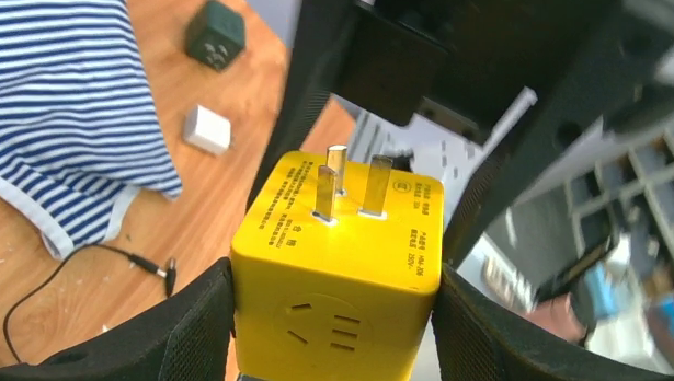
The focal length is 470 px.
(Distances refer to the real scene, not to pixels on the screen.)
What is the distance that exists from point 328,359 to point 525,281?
102.1 cm

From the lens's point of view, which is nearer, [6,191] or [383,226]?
[383,226]

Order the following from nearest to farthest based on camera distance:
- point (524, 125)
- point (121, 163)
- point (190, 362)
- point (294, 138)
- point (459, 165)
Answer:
point (190, 362) < point (524, 125) < point (294, 138) < point (121, 163) < point (459, 165)

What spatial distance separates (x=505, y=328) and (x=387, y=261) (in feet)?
0.146

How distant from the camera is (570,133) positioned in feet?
0.525

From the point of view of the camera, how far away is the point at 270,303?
136mm

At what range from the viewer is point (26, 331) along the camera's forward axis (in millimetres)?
327

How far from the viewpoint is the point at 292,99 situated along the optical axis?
16.9 centimetres

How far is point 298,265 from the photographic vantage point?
12.5cm

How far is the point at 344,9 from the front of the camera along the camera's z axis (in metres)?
0.159

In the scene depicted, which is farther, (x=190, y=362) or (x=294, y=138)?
(x=294, y=138)

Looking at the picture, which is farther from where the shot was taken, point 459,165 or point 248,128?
point 248,128

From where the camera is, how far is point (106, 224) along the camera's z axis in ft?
1.296

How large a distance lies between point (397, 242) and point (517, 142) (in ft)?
0.197

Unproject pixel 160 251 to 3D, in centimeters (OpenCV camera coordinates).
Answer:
(-16.3, 5.6, 43.4)

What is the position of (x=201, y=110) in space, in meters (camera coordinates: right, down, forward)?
(-0.148, -0.088, 0.519)

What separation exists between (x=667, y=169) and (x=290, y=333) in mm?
4867

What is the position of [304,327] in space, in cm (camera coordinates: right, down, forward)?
(-0.6, 2.5, 8.7)

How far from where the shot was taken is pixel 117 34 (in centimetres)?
45.9

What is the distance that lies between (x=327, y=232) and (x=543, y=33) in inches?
3.94

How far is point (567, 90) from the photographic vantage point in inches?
5.96

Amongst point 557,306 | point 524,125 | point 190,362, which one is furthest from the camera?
point 557,306

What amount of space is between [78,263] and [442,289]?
0.344 metres
